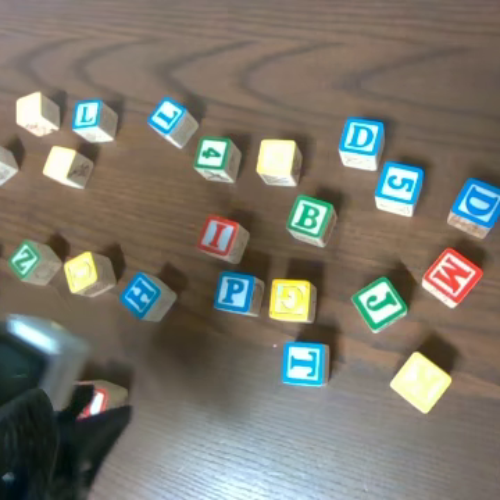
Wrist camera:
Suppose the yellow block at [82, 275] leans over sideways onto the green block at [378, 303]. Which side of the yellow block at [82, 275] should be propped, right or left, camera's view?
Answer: right
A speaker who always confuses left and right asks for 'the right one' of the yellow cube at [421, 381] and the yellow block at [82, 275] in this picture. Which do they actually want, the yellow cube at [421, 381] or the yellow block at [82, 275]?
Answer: the yellow block
